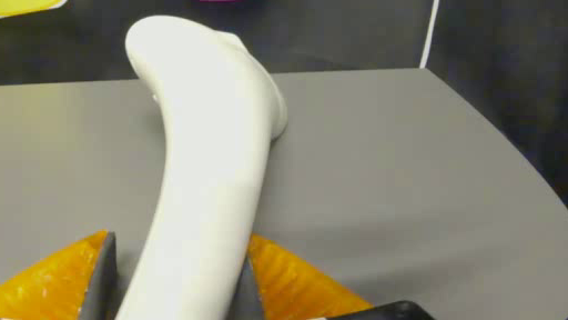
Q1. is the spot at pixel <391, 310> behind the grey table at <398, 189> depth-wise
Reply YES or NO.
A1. NO

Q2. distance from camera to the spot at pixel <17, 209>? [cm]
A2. approximately 14.7 cm

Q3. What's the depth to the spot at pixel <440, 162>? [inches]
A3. approximately 8.7 in

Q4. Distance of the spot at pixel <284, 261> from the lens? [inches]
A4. approximately 5.2 in

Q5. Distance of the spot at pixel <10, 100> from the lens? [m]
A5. approximately 0.216 m

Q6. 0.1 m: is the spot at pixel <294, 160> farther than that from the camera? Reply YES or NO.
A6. YES

